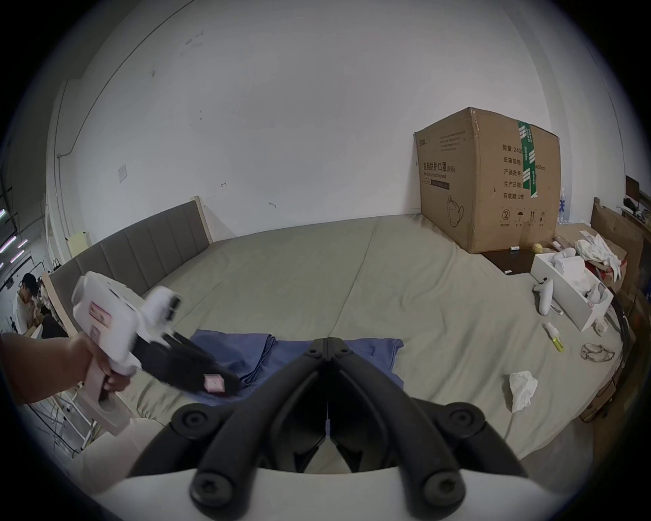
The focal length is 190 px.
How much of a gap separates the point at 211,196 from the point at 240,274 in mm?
874

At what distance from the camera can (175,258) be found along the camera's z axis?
955 millimetres

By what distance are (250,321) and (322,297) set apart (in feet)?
0.627

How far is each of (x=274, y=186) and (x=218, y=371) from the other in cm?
113.9

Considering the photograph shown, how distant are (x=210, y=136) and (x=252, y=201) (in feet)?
1.925

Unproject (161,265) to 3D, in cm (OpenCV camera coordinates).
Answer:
(-94.0, 2.4, 84.1)

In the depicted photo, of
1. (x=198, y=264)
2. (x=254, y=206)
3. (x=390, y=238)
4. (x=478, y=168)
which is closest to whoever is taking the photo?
(x=478, y=168)

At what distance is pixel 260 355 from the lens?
1.017 ft

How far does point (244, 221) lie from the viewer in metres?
1.246

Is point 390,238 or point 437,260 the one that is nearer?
point 437,260

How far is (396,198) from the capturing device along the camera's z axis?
1068 millimetres

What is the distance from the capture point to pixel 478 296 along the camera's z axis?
0.361 metres

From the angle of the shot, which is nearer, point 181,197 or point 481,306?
point 481,306

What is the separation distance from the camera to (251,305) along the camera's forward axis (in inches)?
19.52

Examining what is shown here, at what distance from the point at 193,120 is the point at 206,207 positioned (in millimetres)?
693

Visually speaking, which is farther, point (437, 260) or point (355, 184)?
point (355, 184)

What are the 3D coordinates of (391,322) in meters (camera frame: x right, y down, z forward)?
(0.135, 0.126, 0.364)

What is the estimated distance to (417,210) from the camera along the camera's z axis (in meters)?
1.078

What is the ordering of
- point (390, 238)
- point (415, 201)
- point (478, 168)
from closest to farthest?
point (478, 168)
point (390, 238)
point (415, 201)

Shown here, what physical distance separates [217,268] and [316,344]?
849 mm

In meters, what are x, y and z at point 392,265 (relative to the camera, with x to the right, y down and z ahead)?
(0.204, 0.013, 0.568)

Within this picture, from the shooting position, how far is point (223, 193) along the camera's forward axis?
1.168 meters

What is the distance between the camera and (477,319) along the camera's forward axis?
1.009 ft
